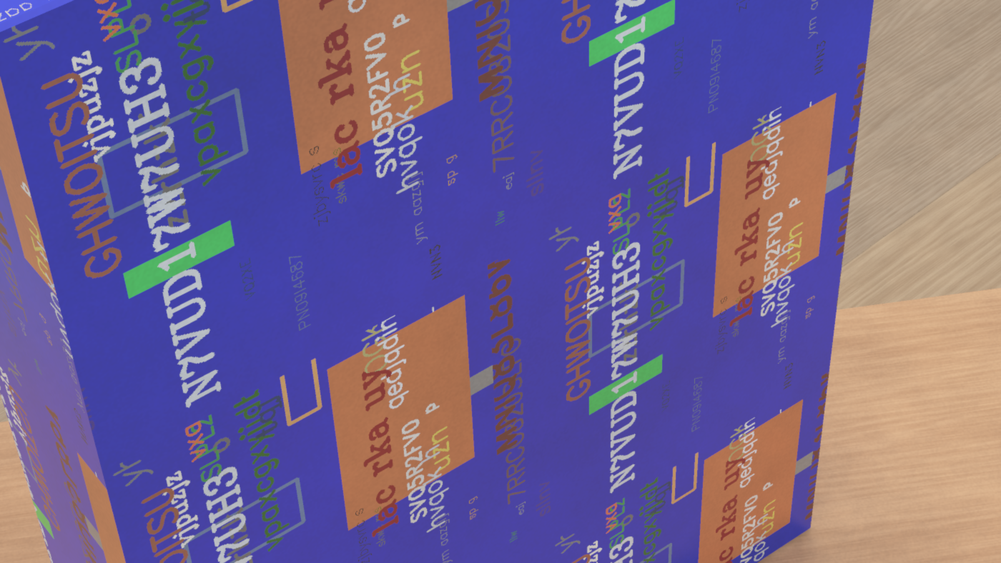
How far back from the lens is the surface at (222, 341), in cm? Reply in plain English.
From the lens, the surface at (222, 341) is about 37.7 centimetres away.
Tell me the distance from the viewpoint to the surface at (472, 319). (Unit: cm) Reply in plain English.
Along the camera's viewing axis, the surface at (472, 319) is 42.0 centimetres out.
Work out how far the surface at (8, 364) is from the camera's viewpoint. (Unit: cm) Reply in plain English.
The depth at the surface at (8, 364) is 40.2 centimetres.
How far does the surface at (874, 31) sit from the surface at (472, 319), in cm? Reply in plain English.
The actual distance between the surface at (472, 319) and the surface at (874, 31) is close to 195.0 centimetres.
